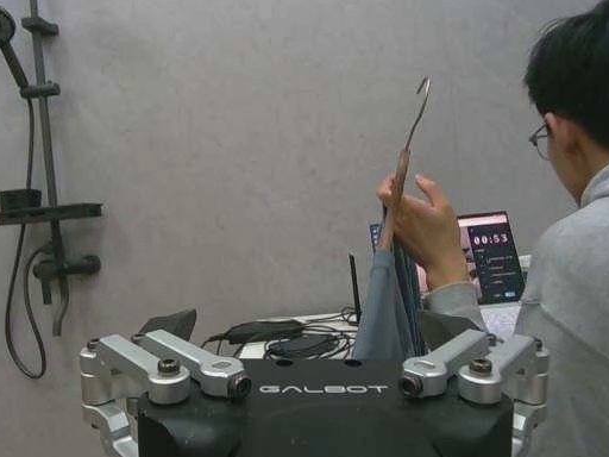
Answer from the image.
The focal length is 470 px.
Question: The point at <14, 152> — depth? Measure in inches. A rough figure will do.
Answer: That's 54 inches.

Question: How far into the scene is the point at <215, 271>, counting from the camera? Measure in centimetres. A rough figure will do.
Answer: The depth is 137 centimetres.

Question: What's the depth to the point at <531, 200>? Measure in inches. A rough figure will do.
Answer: 53 inches from the camera.

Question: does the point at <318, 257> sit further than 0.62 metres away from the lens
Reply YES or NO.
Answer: YES

